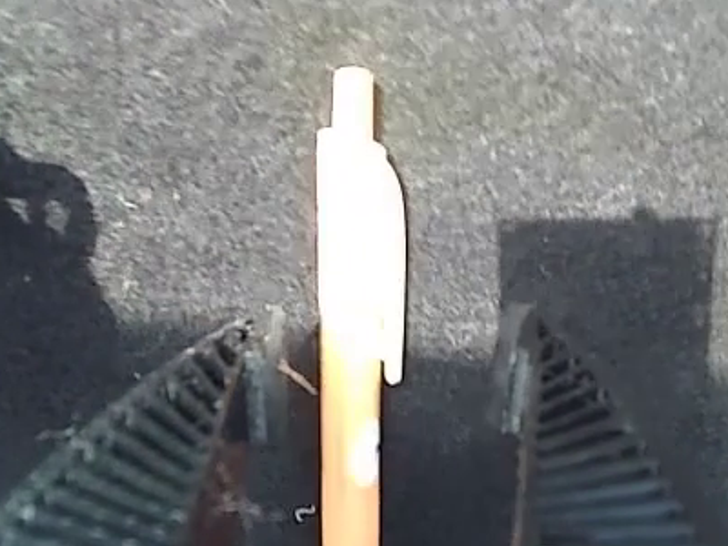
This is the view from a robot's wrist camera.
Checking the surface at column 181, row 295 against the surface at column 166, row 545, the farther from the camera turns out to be the surface at column 181, row 295.
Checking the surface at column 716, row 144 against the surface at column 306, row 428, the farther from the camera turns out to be the surface at column 306, row 428.
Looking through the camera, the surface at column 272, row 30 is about 13.2 cm away.
